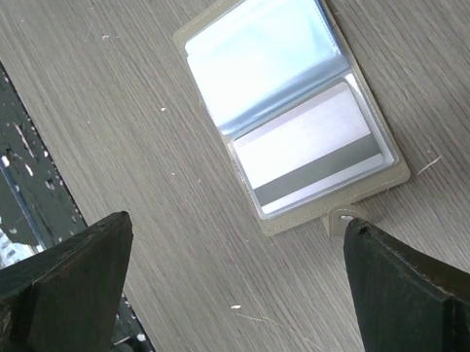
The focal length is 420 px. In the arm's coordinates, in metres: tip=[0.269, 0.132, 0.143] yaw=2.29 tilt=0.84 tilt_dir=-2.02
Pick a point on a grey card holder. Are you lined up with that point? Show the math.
Grey card holder: pixel (296, 116)
Where the gripper would land if lowered straight down: (319, 182)
Error right in the image ~ -0.016 m
Error up in the image ~ 0.041 m
Image right, in the arm's axes = (cos(yaw), sin(yaw)) = (cos(2.29), sin(2.29)) = (-0.659, 0.752)
Image up, in the arm's axes = (-sin(yaw), cos(yaw)) = (-0.752, -0.659)
Move = error right * image right + error up * image up = -0.016 * (-0.659, 0.752) + 0.041 * (-0.752, -0.659) = (-0.020, -0.039) m
Goal = tip + move = (0.269, 0.132) + (-0.020, -0.039) = (0.249, 0.093) m
Length of the move = sqrt((-0.020)**2 + (-0.039)**2) = 0.044 m
Lined up (within 0.02 m)? 0.044 >= 0.02, so no
